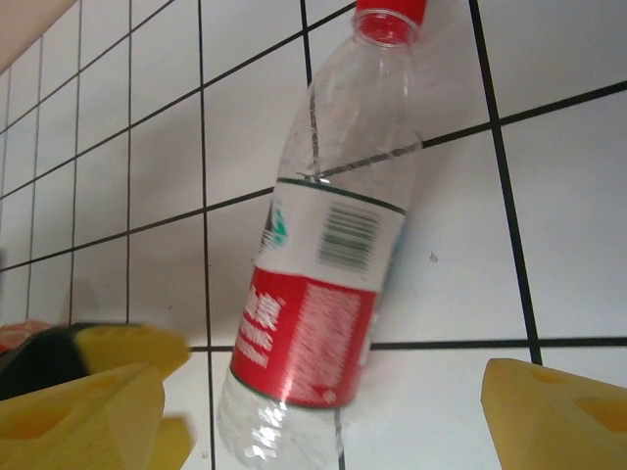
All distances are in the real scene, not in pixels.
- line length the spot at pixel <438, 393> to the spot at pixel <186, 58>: 0.31 metres
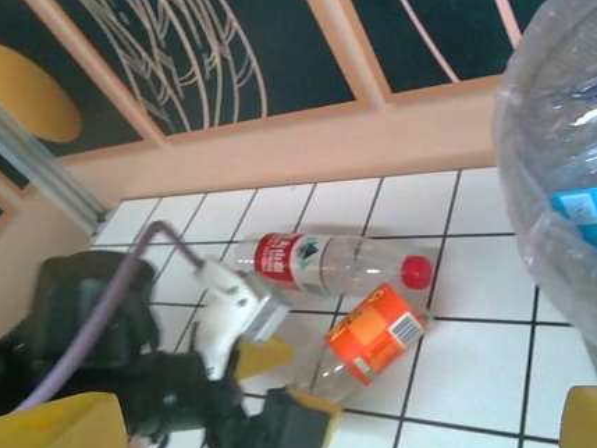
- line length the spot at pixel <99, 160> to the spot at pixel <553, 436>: 0.75 metres
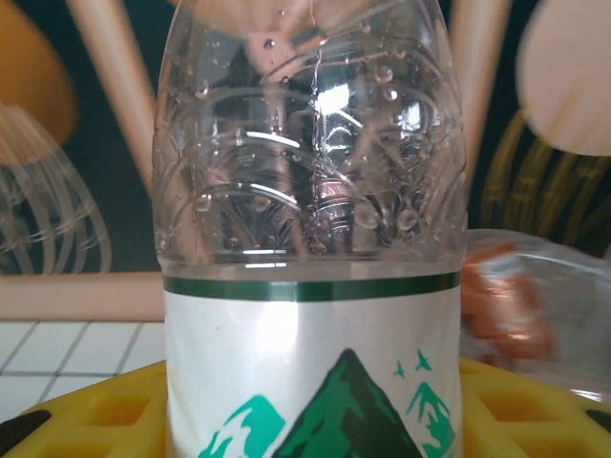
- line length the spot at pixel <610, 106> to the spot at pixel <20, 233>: 0.75 metres
